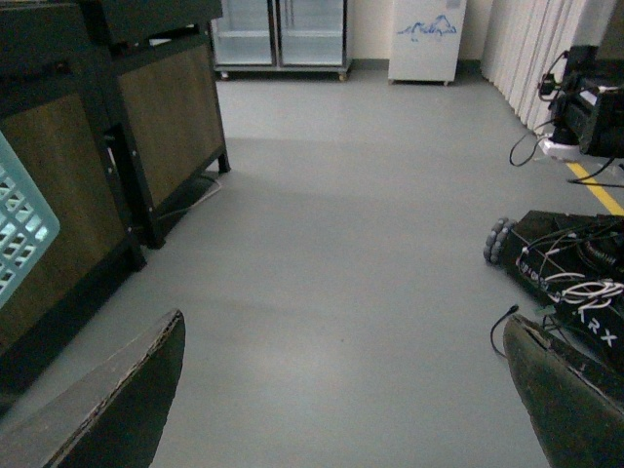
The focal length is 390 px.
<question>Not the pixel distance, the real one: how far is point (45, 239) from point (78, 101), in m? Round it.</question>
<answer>I get 0.59 metres.</answer>
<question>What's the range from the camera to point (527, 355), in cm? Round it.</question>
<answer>9 centimetres.</answer>
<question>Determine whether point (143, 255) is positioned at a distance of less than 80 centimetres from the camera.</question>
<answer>No</answer>
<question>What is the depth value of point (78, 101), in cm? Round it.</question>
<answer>Point (78, 101) sits about 93 centimetres away.</answer>
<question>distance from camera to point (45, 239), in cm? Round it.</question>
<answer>Estimated at 50 centimetres.</answer>
